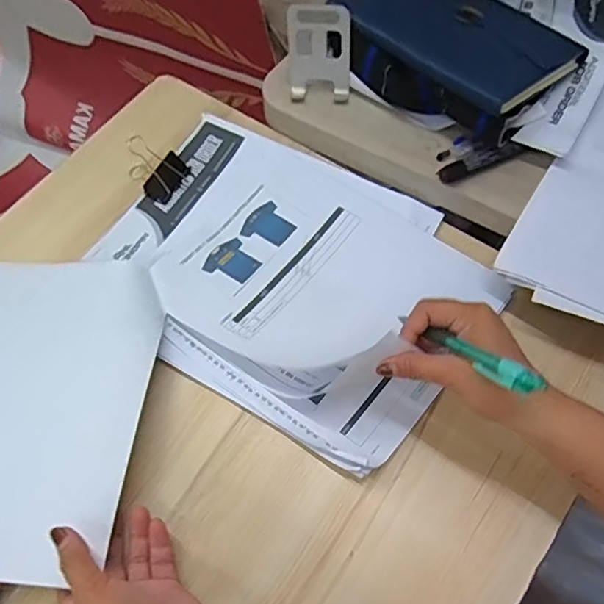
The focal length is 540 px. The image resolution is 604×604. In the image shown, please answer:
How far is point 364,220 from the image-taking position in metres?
0.550

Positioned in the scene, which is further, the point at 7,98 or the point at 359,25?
the point at 7,98

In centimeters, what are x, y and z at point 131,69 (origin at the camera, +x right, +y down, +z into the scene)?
(-41.3, -54.8, 148.4)

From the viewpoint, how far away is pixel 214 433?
455 millimetres

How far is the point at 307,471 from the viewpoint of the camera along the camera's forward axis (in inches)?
17.01

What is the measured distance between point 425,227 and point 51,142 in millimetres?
1441

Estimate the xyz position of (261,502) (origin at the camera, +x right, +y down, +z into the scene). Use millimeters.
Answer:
(-33, 167, 421)

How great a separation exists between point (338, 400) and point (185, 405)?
13.4 cm

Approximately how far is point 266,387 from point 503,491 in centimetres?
21.9

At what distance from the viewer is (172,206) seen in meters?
0.579

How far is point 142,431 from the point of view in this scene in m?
0.458

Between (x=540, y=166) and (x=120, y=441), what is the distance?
453 millimetres

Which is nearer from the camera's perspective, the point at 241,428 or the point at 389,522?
the point at 389,522

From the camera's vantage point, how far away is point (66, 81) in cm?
160.5

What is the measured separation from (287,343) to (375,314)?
8.9 centimetres

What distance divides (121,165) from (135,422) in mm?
282

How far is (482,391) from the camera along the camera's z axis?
35.7 cm

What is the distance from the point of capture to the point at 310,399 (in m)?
0.453

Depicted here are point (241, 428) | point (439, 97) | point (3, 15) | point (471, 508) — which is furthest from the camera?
point (3, 15)

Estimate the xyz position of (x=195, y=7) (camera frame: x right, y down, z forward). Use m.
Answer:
(-0.213, -0.588, 1.264)

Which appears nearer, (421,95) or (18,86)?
(421,95)

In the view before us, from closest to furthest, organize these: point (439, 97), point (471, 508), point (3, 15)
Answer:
point (471, 508) → point (439, 97) → point (3, 15)

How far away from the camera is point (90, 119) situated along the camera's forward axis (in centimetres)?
160.1
